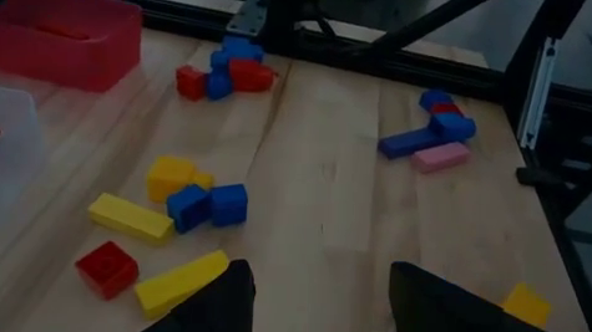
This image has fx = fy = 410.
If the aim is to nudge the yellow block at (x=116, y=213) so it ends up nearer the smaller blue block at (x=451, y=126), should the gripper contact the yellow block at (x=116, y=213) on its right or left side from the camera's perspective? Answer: left
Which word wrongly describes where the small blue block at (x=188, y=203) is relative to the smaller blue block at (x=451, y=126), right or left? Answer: right
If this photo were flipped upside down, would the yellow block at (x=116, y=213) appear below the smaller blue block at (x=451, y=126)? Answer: no
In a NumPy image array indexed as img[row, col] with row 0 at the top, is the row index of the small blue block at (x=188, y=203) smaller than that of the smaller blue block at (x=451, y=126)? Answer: no
